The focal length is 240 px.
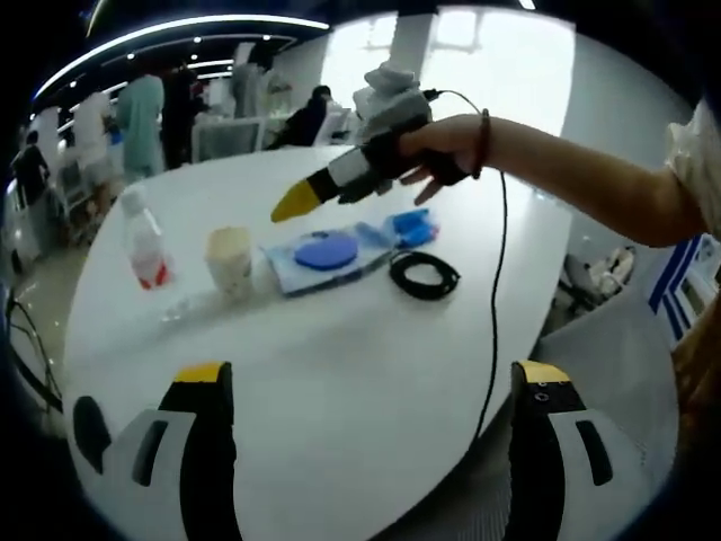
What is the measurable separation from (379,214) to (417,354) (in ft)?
1.19

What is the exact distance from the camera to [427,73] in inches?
84.27

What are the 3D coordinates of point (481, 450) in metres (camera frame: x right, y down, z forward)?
(0.116, 0.192, 0.172)

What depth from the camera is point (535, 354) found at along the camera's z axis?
293mm

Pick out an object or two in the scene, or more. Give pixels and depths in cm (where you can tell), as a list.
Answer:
- small blue packet (410, 225): 48.2 cm
- coiled black cable (424, 273)
- round white table (339, 361): 24.6 cm
- blue disc (328, 249): 38.3 cm
- thin black cord (495, 326)
- paper cup (230, 260): 23.9 cm

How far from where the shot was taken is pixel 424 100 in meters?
0.18

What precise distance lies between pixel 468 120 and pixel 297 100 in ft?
17.39

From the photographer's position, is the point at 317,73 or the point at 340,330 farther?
the point at 317,73

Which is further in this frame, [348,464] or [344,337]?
[344,337]

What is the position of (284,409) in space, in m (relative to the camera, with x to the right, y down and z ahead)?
(-0.082, 0.138, 0.189)

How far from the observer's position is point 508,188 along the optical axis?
1.20 m

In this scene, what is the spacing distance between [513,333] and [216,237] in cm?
44.4

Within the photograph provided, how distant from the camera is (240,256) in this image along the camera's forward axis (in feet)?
0.81

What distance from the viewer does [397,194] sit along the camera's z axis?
0.69 m

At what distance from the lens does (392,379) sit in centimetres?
23.7

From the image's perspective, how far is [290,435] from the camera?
0.554ft

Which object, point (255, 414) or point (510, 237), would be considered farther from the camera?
point (510, 237)

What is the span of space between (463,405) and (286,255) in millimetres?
323
